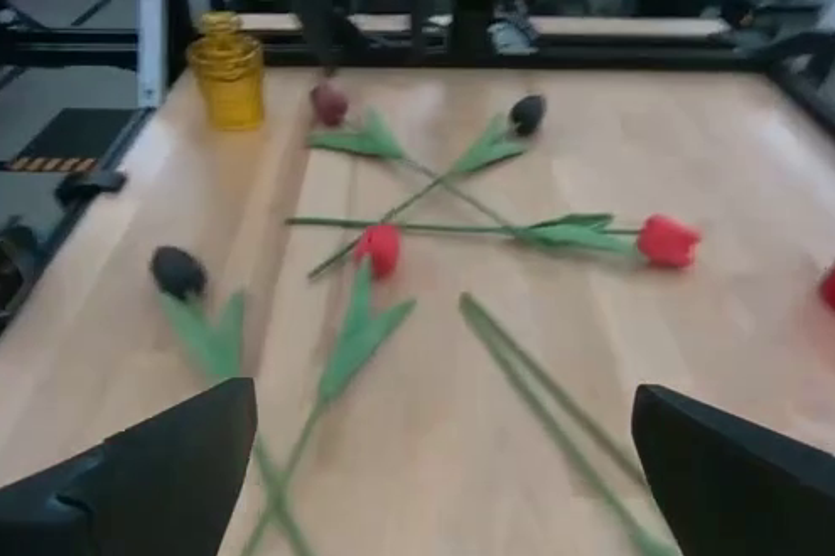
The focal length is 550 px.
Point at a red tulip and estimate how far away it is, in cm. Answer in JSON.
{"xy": [667, 243], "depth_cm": 41.4}
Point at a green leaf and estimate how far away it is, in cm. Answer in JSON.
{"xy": [363, 342], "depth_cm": 36.0}
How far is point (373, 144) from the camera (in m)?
0.540
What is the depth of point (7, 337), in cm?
37.5
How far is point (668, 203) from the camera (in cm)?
48.8
